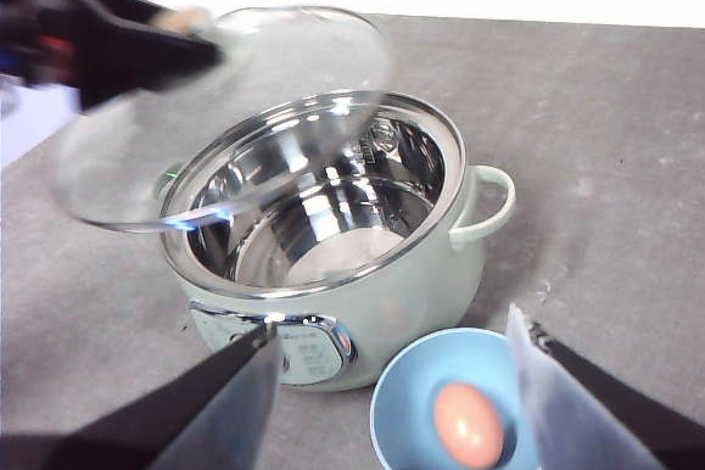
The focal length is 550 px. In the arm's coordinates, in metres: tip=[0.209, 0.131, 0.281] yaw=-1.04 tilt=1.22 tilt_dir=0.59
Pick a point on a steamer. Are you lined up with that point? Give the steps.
Steamer: at (367, 290)
Spot straight below the gripper: below the picture
Error right in the picture: about -0.042 m
Error up in the picture: about 0.150 m
Picture right, in the arm's axes = (cos(yaw), sin(yaw)) = (cos(-1.04), sin(-1.04)) = (0.506, -0.862)
Picture up, in the arm's axes = (-sin(yaw), cos(yaw)) = (0.862, 0.506)
Move = error right * picture right + error up * picture up = -0.042 * (0.506, -0.862) + 0.150 * (0.862, 0.506) = (0.108, 0.112) m
New position = tip + move = (0.209, 0.131) + (0.108, 0.112) = (0.317, 0.243) m
Distance to move = sqrt(0.108^2 + 0.112^2) = 0.156 m
Lined up (within 0.02 m)? 0.156 >= 0.02, so no
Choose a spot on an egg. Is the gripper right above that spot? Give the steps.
Egg: at (469, 425)
Spot straight below the gripper: below the picture
Error right in the picture: about 0.013 m
Error up in the picture: about 0.100 m
Picture right, in the arm's axes = (cos(yaw), sin(yaw)) = (cos(-1.04), sin(-1.04)) = (0.506, -0.862)
Picture up, in the arm's axes = (-sin(yaw), cos(yaw)) = (0.862, 0.506)
Move = error right * picture right + error up * picture up = 0.013 * (0.506, -0.862) + 0.100 * (0.862, 0.506) = (0.093, 0.039) m
New position = tip + move = (0.209, 0.131) + (0.093, 0.039) = (0.302, 0.170) m
Distance to move = sqrt(0.093^2 + 0.039^2) = 0.101 m
Lined up (within 0.02 m)? 0.101 >= 0.02, so no
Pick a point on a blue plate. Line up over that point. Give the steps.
Blue plate: at (408, 393)
Spot straight below the gripper: below the picture
Error right in the picture: about -0.026 m
Error up in the picture: about 0.129 m
Picture right, in the arm's axes = (cos(yaw), sin(yaw)) = (cos(-1.04), sin(-1.04)) = (0.506, -0.862)
Picture up, in the arm's axes = (-sin(yaw), cos(yaw)) = (0.862, 0.506)
Move = error right * picture right + error up * picture up = -0.026 * (0.506, -0.862) + 0.129 * (0.862, 0.506) = (0.098, 0.088) m
New position = tip + move = (0.209, 0.131) + (0.098, 0.088) = (0.307, 0.219) m
Distance to move = sqrt(0.098^2 + 0.088^2) = 0.132 m
Already lined up (within 0.02 m)? 0.132 >= 0.02, so no
